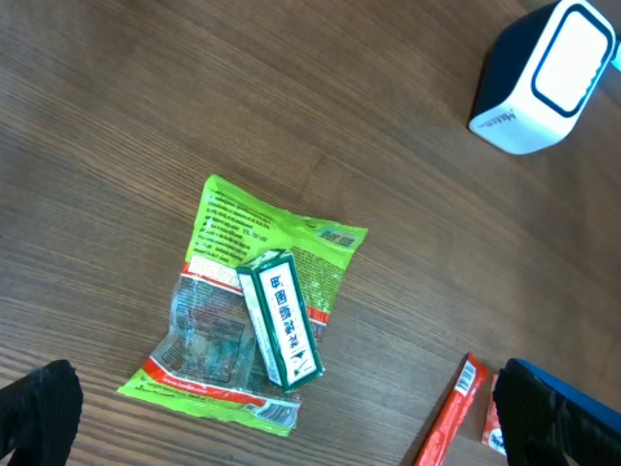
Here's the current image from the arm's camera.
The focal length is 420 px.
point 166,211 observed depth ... 30 centimeters
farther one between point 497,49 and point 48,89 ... Point 497,49
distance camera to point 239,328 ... 29 centimeters
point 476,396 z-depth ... 44 centimeters
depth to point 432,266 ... 42 centimeters
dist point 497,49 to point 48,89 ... 40 centimeters
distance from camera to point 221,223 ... 29 centimeters
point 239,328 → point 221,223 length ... 8 centimeters
